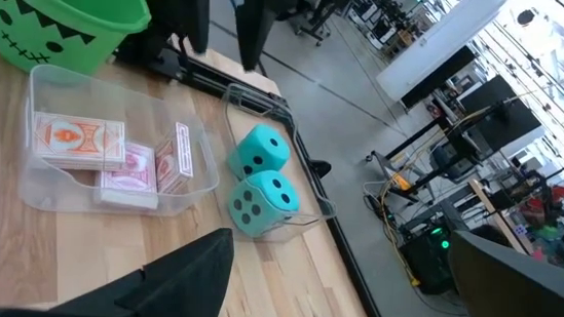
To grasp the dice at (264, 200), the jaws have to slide left.
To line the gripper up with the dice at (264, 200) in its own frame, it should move 0.079 m to the left and 0.136 m down.
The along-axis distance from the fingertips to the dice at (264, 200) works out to 0.360 m.
